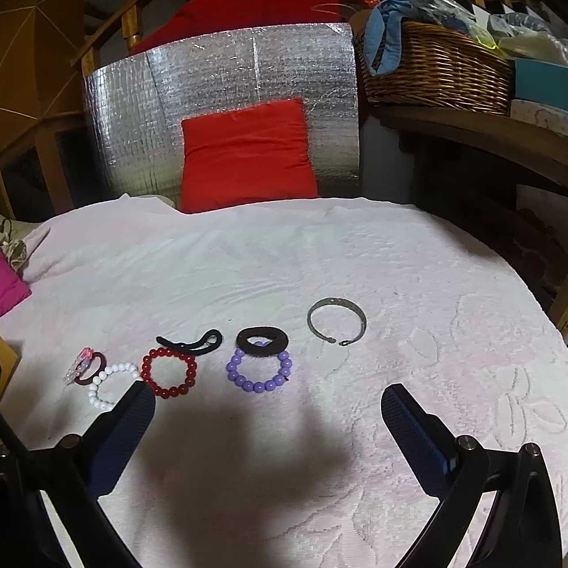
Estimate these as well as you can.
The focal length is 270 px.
Between the red cushion @ x=248, y=156 and the black fabric scrunchie @ x=280, y=340, which is further from where the shot was taken? That's the red cushion.
For this image, determine the depth of the metal cuff @ x=341, y=302. I'd estimate 30.7 centimetres.
Tell me the actual length of the black fabric scrunchie @ x=280, y=340. Estimated 5.2 centimetres.
Checking: how far is the red cushion @ x=248, y=156 from the metal cuff @ x=341, y=302? 60.7 centimetres
